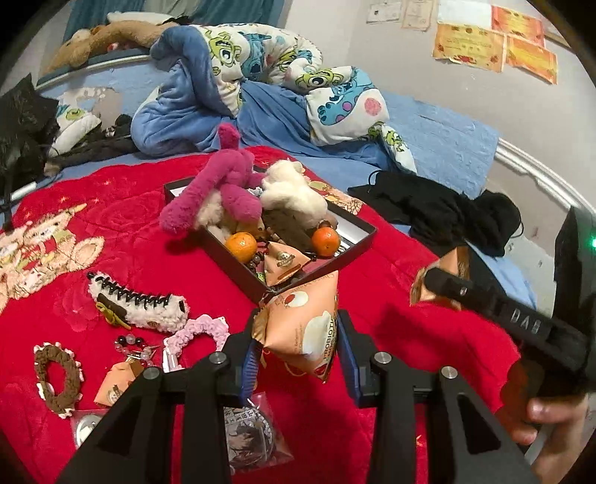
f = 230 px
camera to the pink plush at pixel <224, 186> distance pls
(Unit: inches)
10.9 inches
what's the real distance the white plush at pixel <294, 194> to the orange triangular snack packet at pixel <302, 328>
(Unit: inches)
9.0 inches
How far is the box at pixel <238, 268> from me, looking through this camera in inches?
9.0 inches
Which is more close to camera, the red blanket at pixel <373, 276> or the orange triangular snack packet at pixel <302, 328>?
the orange triangular snack packet
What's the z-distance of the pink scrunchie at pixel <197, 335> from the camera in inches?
7.2 inches
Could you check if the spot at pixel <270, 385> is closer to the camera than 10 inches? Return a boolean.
true
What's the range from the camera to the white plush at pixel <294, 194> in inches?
11.4 inches
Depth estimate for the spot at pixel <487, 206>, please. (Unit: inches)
19.9 inches
